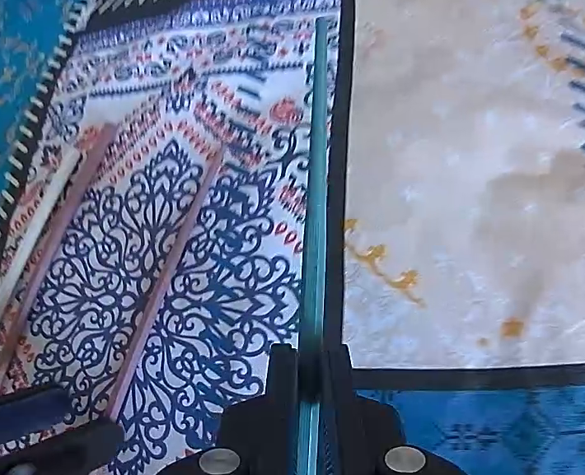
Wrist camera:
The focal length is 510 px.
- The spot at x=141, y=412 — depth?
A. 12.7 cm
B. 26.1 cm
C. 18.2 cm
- C
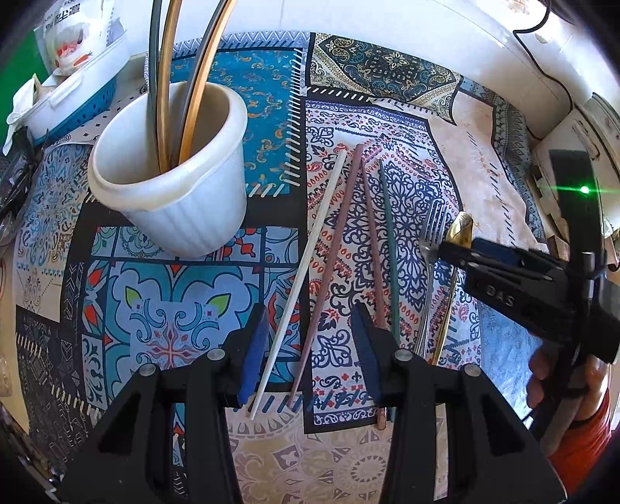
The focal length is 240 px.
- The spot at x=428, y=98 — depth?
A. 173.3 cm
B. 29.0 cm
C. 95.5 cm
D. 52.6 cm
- B
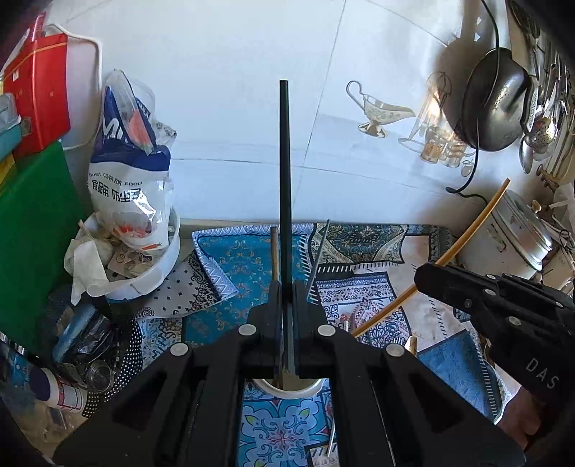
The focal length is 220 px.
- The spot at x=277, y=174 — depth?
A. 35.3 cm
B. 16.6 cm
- A
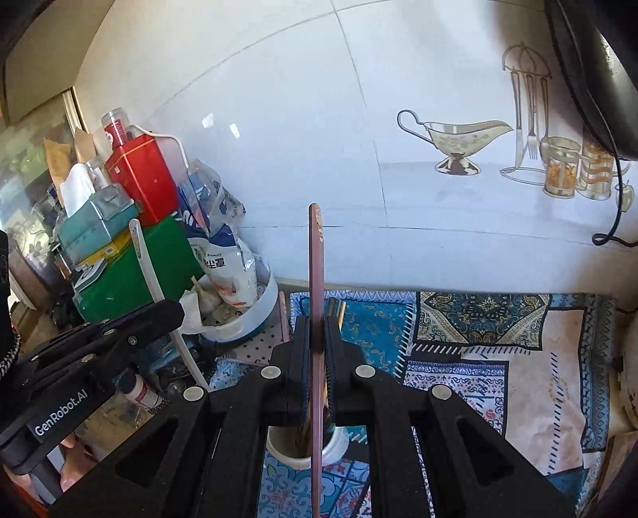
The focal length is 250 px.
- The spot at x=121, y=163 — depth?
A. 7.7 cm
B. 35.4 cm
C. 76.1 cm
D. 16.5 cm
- B
